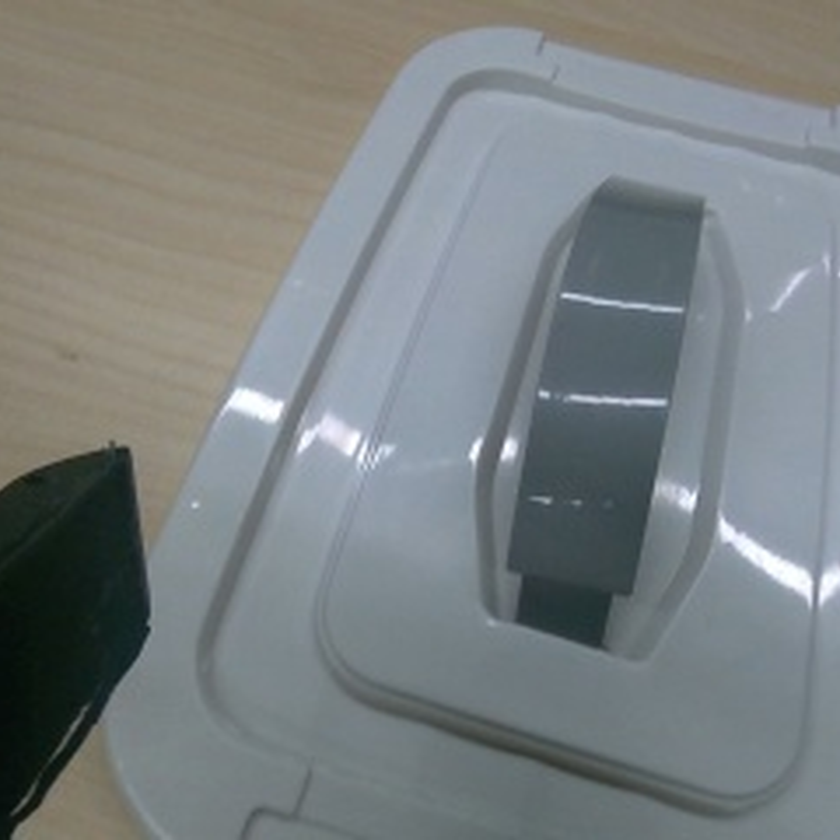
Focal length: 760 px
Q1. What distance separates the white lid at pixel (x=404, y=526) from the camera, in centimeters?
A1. About 15.8 cm

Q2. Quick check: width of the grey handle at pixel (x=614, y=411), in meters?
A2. About 0.024 m

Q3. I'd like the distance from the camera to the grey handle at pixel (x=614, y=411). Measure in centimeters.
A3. About 13.9 cm

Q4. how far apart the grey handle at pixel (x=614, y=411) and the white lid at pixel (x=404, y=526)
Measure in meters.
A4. About 0.050 m

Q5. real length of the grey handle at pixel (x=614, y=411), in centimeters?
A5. About 8.9 cm

